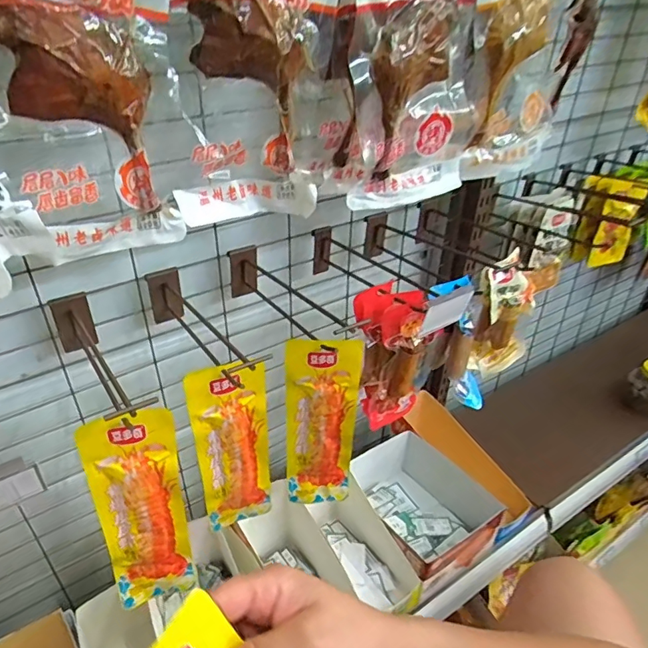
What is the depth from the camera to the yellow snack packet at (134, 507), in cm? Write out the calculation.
Edge pixels: (116, 414), (167, 591)
Actual span across the view ≈ 16.3 cm
Apparent span = √((167 − 116)² + (591 − 414)²) = 184 px
Focal length ≈ 490 px
Depth = focal length × actual span / apparent span = 490 × 16.3 / 184 = 43.4 cm
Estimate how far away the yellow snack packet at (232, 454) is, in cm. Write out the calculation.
Edge pixels: (221, 365), (248, 518)
Actual span across the view ≈ 15.6 cm
Apparent span = √((248 − 221)² + (518 − 365)²) = 155 px
Depth = focal length × actual span / apparent span = 490 × 15.6 / 155 = 49.3 cm
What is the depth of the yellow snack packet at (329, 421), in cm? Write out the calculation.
Edge pixels: (323, 341), (323, 502)
Actual span across the view ≈ 17.1 cm
Apparent span = 502 − 341 = 161 px
Depth = focal length × actual span / apparent span = 490 × 17.1 / 161 = 52.0 cm
